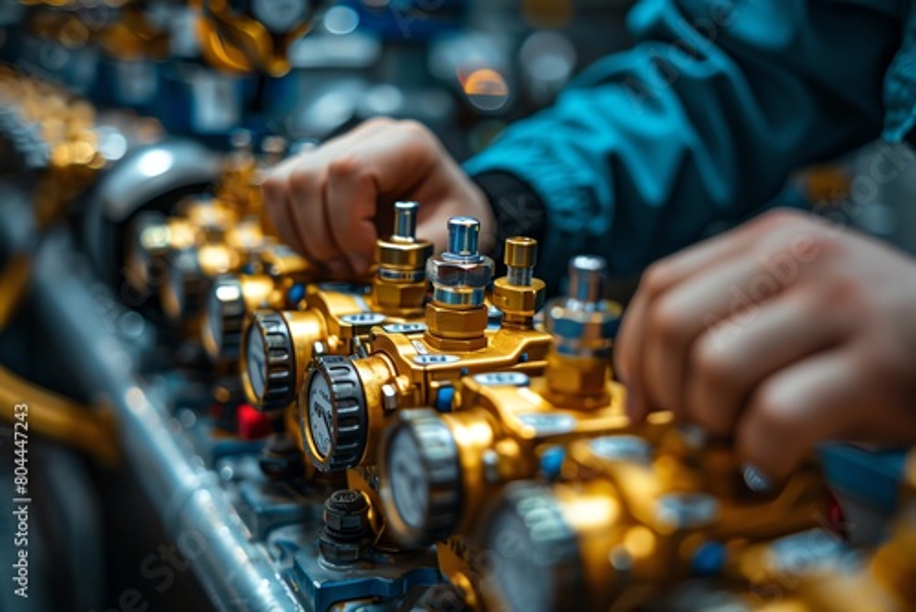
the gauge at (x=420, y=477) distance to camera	58 cm
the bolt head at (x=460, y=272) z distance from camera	67 cm
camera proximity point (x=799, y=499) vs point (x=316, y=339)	point (x=799, y=499)
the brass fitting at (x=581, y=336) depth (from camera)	59 cm
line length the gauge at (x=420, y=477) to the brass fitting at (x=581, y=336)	8 cm
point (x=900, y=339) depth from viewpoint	50 cm
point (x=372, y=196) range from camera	83 cm
